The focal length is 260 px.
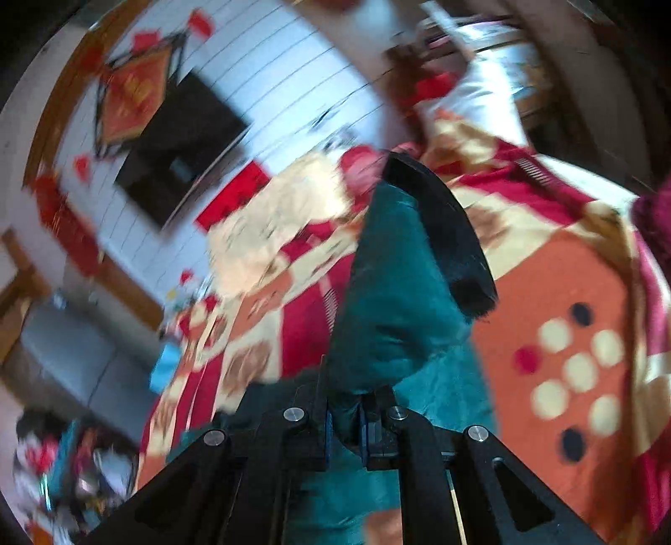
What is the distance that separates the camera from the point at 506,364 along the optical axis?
0.659ft

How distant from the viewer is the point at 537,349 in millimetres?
186

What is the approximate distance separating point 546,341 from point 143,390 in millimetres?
2097

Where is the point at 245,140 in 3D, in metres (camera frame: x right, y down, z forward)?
(-0.391, -0.661, 0.900)

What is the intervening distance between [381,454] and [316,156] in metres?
1.087

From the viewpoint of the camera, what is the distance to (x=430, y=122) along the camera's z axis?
2.021 feet

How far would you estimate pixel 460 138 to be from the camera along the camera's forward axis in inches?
18.02

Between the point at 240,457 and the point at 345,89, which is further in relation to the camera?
the point at 345,89

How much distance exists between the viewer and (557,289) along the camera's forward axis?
0.202 m

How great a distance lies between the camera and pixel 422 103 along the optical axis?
2.075ft

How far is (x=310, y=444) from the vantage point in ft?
0.220

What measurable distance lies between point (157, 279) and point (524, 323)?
168.5cm

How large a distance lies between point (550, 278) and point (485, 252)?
0.105 meters

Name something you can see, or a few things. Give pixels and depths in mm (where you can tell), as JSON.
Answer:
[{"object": "black cuff", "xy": [445, 235]}, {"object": "dark TV", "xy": [180, 143], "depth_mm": 788}]

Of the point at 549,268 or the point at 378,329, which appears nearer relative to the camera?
the point at 378,329

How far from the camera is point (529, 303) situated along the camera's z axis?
0.723ft

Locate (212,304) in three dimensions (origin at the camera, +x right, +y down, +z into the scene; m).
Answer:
(-0.538, 0.038, 1.016)

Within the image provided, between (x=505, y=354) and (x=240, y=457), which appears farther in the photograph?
(x=505, y=354)
